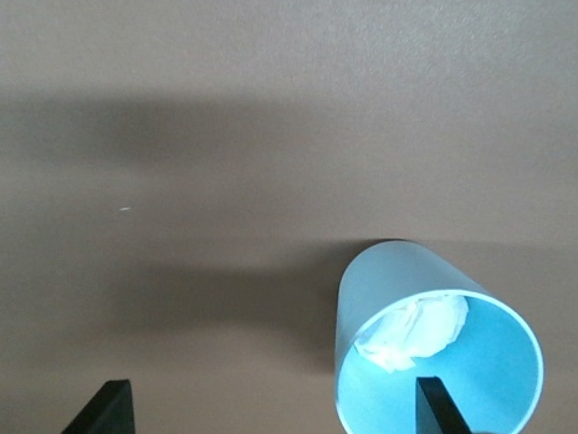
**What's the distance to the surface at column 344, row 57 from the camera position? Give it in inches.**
Roughly 9 inches from the viewpoint.

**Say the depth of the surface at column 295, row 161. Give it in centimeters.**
It's 23 centimeters away.

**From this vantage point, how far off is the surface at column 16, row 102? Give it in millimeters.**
Somewhere near 225 millimeters.

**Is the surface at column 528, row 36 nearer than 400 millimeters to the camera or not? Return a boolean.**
True

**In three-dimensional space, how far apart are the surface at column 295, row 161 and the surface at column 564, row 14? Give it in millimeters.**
About 142 millimeters.

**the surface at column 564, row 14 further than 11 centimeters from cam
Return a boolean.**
True

